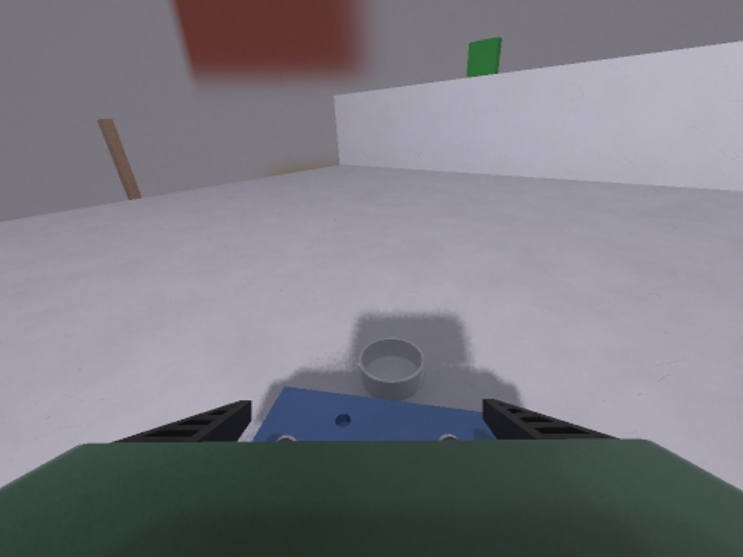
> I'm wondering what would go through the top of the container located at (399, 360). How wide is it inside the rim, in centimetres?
about 4 cm
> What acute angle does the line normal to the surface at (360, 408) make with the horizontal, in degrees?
about 90 degrees
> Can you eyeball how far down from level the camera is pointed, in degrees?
about 27 degrees
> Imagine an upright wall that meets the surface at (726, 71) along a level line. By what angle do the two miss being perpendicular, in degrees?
about 90 degrees
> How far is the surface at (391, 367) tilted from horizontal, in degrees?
about 0 degrees
